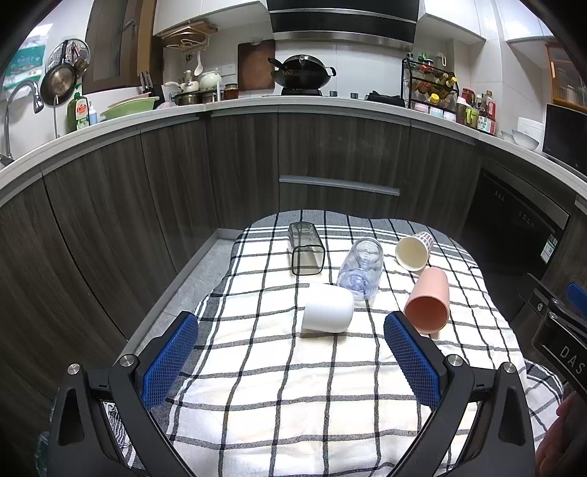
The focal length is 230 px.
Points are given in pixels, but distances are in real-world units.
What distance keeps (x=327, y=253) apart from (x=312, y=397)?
30.3 cm

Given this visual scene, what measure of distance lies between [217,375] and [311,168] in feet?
3.154

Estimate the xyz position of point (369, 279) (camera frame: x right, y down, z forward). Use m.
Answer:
(0.124, 0.049, 0.339)

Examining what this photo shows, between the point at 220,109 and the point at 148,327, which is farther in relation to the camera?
the point at 220,109

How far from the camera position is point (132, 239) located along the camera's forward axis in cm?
66.2

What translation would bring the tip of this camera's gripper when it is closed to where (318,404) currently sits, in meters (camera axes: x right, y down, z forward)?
(0.033, 0.151, 0.091)

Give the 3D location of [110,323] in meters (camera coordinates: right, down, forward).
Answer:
(-0.620, 0.255, 0.560)

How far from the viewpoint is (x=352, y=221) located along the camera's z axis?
591mm

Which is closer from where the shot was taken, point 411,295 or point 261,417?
point 261,417

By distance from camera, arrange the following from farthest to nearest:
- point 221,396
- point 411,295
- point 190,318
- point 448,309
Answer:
point 411,295, point 448,309, point 221,396, point 190,318

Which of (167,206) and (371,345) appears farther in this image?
(167,206)

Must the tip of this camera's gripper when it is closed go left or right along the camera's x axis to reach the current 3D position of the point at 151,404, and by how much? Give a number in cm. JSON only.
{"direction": "left", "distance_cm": 5.0}

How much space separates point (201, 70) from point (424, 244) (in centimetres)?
171.2

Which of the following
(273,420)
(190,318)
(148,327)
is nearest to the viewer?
(190,318)

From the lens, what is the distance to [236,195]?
1.182m

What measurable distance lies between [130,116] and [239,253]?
60.7 cm

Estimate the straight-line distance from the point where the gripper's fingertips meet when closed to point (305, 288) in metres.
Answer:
0.261

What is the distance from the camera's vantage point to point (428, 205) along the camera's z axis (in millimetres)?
973

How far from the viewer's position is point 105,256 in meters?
0.537

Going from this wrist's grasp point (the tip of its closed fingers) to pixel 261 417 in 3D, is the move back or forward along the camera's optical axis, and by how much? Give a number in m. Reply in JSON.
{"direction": "forward", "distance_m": 0.076}

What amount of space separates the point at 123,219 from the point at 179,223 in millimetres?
347

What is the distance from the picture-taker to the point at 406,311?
0.303 meters

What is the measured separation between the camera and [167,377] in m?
0.069

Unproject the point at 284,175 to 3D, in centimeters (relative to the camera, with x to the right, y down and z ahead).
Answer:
(-3.0, -36.2, 106.5)

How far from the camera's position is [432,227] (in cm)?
102.9

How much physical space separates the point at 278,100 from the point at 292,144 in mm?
225

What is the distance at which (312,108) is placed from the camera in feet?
2.777
